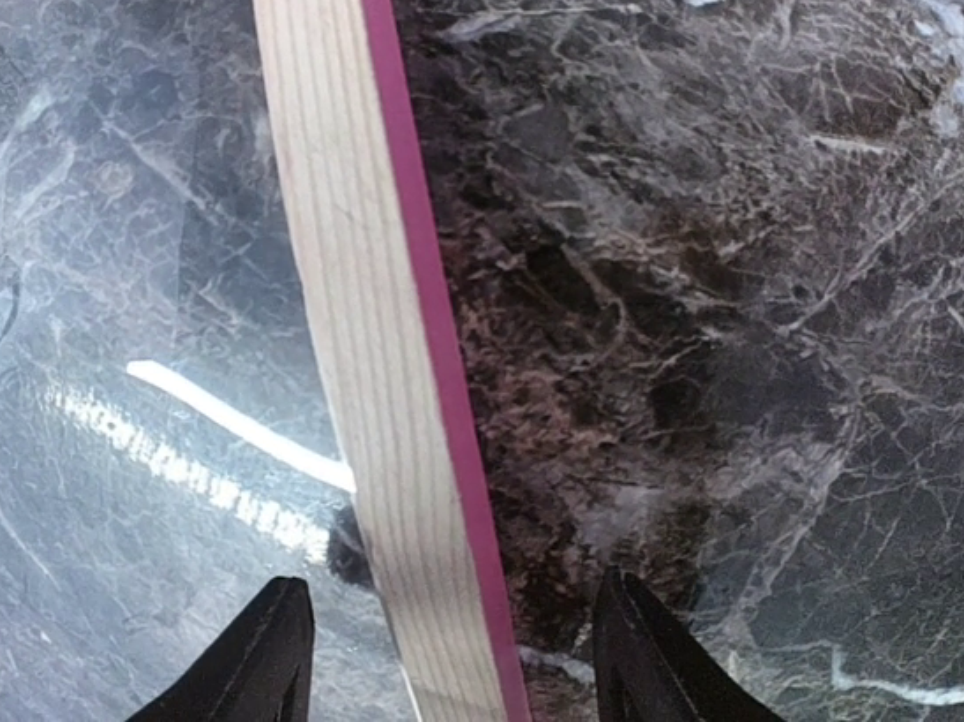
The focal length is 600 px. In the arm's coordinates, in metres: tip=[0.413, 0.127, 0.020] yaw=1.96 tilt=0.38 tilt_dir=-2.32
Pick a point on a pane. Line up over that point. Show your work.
Pane: pixel (104, 298)
Where the gripper would land: (453, 606)
Offset right in the image ≈ -0.071 m
Offset up in the image ≈ 0.052 m
Image right, in the arm's axes = (cos(yaw), sin(yaw)) = (cos(1.96), sin(1.96)) = (-0.379, 0.925)
Image up, in the arm's axes = (-sin(yaw), cos(yaw)) = (-0.925, -0.379)
Move = offset right × image right + offset up × image up = -0.071 × (-0.379, 0.925) + 0.052 × (-0.925, -0.379) = (-0.021, -0.085) m
Goal = tip + move = (0.413, 0.127) + (-0.021, -0.085) = (0.392, 0.042) m
Length of the move = √((-0.021)² + (-0.085)²) = 0.088 m
Lined up before moving (within 0.02 m)? 0.088 ≥ 0.02, so no
